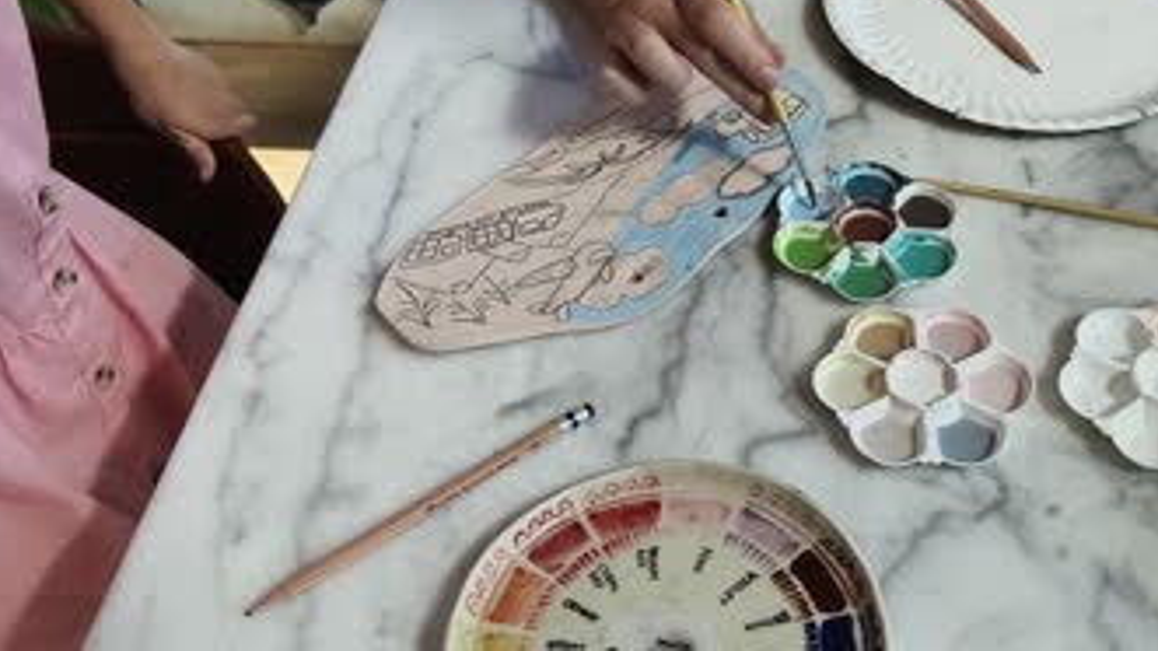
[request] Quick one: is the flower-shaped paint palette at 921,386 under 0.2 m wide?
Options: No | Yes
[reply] Yes
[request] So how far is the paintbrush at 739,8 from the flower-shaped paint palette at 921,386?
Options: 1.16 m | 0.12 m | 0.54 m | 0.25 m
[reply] 0.25 m
